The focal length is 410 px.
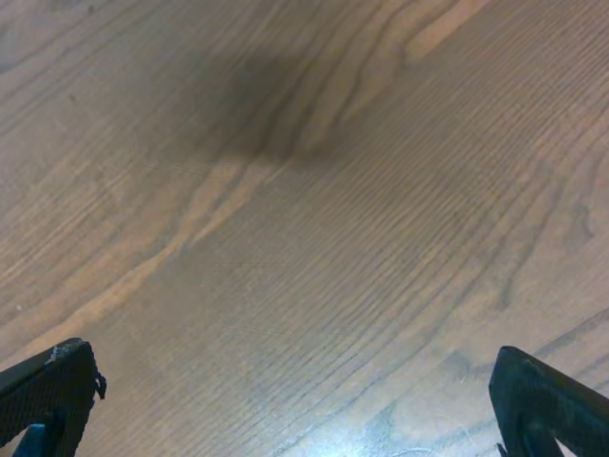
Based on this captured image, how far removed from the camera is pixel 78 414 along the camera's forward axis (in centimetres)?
9.0

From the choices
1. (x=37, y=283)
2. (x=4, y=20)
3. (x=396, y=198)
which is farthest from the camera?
(x=4, y=20)

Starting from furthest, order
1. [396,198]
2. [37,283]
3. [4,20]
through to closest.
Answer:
[4,20]
[37,283]
[396,198]

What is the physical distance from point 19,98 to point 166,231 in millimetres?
192

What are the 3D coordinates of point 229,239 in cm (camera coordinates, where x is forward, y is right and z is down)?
(31.8, -5.9, 0.8)

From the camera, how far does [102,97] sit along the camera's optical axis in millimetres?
349

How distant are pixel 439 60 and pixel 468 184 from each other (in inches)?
3.97

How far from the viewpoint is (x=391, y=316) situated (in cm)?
29.8

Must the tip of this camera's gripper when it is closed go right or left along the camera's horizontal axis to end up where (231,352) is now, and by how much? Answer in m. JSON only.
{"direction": "left", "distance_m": 0.051}

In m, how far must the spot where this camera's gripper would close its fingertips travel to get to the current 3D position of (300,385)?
0.217

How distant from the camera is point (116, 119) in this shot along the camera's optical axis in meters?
0.344

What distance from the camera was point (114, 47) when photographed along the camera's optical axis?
35.5cm

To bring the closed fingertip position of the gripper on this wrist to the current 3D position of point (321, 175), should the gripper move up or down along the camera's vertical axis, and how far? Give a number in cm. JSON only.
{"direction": "up", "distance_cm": 7.5}

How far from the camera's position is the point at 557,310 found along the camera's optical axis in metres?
0.287

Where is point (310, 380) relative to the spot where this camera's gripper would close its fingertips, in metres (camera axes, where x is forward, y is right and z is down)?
(0.202, 0.008, 0.075)

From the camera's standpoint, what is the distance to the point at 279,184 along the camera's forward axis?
320 mm

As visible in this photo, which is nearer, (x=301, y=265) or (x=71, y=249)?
(x=301, y=265)

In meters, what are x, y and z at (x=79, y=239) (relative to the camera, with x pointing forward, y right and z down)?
(0.332, -0.186, 0.009)

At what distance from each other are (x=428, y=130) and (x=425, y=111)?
15 mm

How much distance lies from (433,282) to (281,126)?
0.166m

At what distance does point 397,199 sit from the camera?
30.9 centimetres

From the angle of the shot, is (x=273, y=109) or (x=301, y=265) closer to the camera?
(x=301, y=265)

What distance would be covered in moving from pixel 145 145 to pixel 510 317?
309 millimetres

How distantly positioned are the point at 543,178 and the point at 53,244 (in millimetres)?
385

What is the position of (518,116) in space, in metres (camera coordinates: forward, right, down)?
(0.309, 0.158, -0.083)

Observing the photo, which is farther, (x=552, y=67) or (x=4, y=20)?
(x=4, y=20)

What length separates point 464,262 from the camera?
0.978 ft
